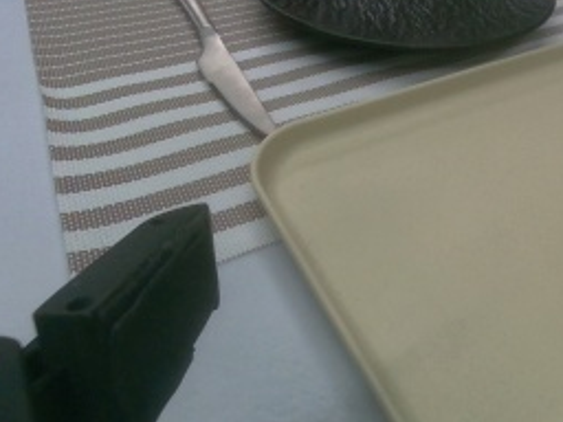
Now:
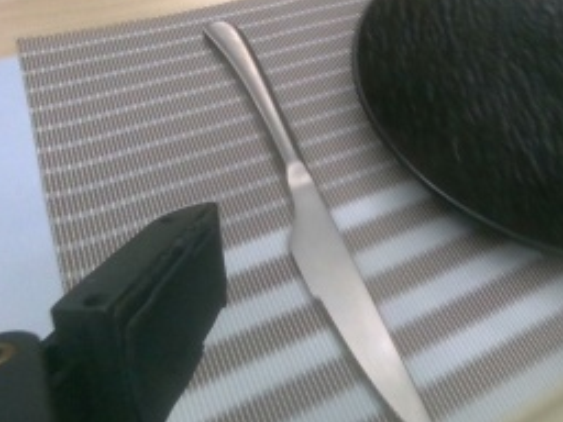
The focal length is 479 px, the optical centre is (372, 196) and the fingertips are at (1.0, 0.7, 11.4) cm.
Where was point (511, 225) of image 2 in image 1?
[365, 35]
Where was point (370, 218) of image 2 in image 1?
[258, 56]
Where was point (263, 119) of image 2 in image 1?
[189, 14]
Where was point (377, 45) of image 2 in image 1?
out of view
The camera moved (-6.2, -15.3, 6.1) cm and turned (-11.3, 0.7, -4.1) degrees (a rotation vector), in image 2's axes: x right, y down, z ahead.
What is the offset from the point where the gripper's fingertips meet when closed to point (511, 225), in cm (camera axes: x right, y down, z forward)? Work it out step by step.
Same point in image 1: (365, 35)
Lens distortion: small
Corrected for the turn = (365, 35) rotated by (11.3, -0.7, 4.1) degrees = (374, -79)
Shift in y = -79 - 225 = -304 px
Pixels from centre = -79 - 196 = -275 px
Depth = (focal length · move down - pixels from centre · move ahead) / shift = (479 · (-15.3) - (-275) · 6.1) / (-304) = (-7328.7 - (-1677.5)) / (-304) = -5651.2 / (-304) = 18.6 cm
Right of the camera = (x - centre x) · depth / focal length = (511 - 372) · 18.6 / 479 = 5.4 cm
Down from the camera = (y - centre y) · depth / focal length = (225 - 196) · 18.6 / 479 = 1.1 cm
Offset = (right, down, depth) - fingertips = (5.4, 1.1, 18.6) - (1.0, 0.7, 11.4) = (4.4, 0.4, 7.2) cm
Between the fingers? no
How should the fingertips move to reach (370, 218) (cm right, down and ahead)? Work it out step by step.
Same point in image 1: (258, 56)
Lens distortion: small
Corrected for the turn = (258, 56) rotated by (11.3, -0.7, 4.1) degrees = (257, -64)
Shift in y = -64 - 218 = -282 px
Pixels from centre = -64 - 196 = -260 px
Depth = (focal length · move down - pixels from centre · move ahead) / shift = (479 · (-15.3) - (-260) · 6.1) / (-282) = (-7328.7 - (-1586)) / (-282) = -5742.7 / (-282) = 20.4 cm
Right of the camera = (x - centre x) · depth / focal length = (370 - 372) · 20.4 / 479 = -0.1 cm
Down from the camera = (y - centre y) · depth / focal length = (218 - 196) · 20.4 / 479 = 0.9 cm
Offset = (right, down, depth) - fingertips = (-0.1, 0.9, 20.4) - (1.0, 0.7, 11.4) = (-1.1, 0.2, 9.0) cm
Between the fingers? no
